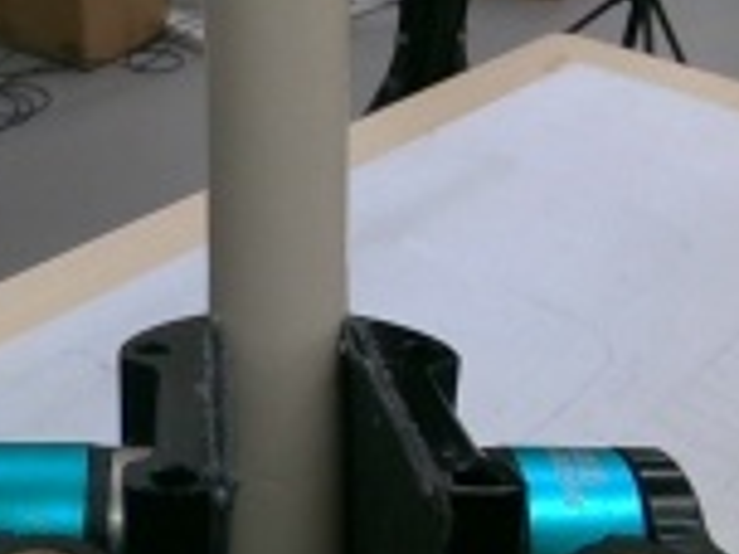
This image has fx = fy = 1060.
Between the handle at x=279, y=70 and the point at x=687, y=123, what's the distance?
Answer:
0.775 meters
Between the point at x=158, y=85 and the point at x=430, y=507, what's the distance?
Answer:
2.409 meters
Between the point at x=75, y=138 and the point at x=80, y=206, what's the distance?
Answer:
0.281 meters
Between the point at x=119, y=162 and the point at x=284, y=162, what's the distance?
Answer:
2.050 meters
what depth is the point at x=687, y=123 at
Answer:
0.827 meters
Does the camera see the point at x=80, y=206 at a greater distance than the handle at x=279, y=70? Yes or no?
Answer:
yes
